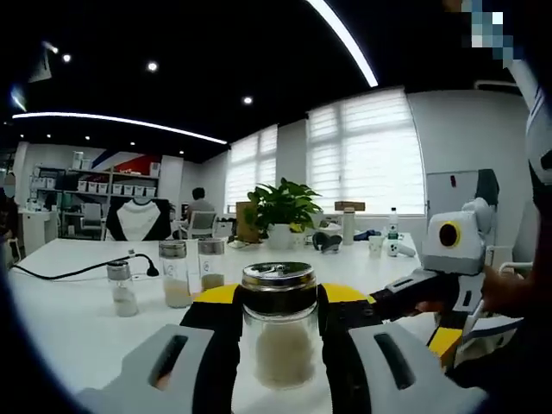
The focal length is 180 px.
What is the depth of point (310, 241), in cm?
110.4
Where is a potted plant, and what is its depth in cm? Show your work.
Pixel: (282, 210)
Endpoints: (259, 230), (305, 185)
Size in the image = √((305 - 259)² + (230 - 185)²) = 64 px
True size ≈ 32.7 cm
Distance from the camera = focal length × true size / size in the image = 180 × 32.7 / 64 = 92.0 cm
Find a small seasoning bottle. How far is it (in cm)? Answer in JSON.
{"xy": [210, 247], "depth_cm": 32.1}
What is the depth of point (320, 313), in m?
0.093
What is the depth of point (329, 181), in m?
2.541
